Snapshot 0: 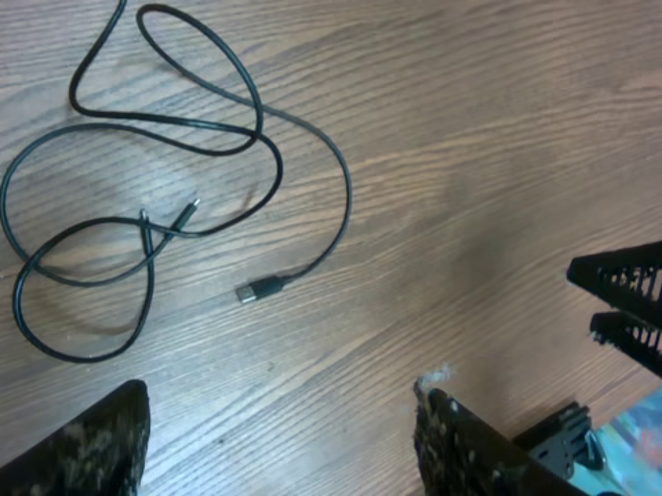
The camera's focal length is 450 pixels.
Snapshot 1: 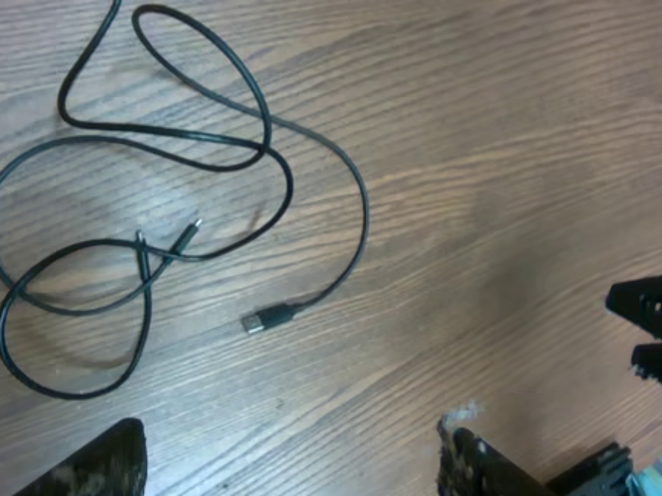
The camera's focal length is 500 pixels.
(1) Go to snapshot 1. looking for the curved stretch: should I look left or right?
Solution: left
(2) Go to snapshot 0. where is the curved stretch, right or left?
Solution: left
